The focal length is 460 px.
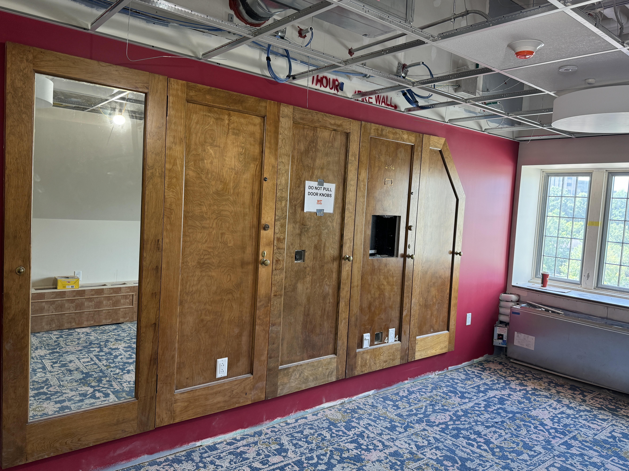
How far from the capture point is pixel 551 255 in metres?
5.98

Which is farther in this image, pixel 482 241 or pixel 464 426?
pixel 482 241

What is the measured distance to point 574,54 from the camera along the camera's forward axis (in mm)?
2471

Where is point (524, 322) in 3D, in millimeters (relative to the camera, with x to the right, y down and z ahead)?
(2517, 1047, 5445)

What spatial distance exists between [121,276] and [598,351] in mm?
4765

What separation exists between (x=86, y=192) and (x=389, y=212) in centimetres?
261

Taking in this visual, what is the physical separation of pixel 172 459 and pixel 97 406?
655 mm

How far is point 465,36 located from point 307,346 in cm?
259

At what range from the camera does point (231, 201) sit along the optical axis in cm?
326

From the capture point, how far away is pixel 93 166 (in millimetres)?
2710

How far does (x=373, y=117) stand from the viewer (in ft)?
13.7

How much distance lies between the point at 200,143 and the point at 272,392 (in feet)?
6.47

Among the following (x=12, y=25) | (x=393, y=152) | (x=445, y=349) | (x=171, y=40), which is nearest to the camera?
(x=12, y=25)

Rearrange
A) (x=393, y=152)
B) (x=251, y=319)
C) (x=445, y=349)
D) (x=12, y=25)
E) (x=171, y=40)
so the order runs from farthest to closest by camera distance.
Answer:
(x=445, y=349), (x=393, y=152), (x=251, y=319), (x=171, y=40), (x=12, y=25)

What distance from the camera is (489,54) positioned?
257cm

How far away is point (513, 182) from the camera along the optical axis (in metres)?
5.80

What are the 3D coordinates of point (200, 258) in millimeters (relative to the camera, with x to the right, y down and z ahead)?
(-785, 159, 3158)

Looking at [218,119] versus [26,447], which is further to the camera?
[218,119]

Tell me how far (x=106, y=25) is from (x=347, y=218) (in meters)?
2.24

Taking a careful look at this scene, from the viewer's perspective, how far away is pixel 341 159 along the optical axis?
3896mm

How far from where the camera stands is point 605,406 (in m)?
4.45

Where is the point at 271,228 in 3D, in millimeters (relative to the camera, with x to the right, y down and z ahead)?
(-329, -52, 3466)

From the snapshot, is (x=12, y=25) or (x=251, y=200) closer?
(x=12, y=25)
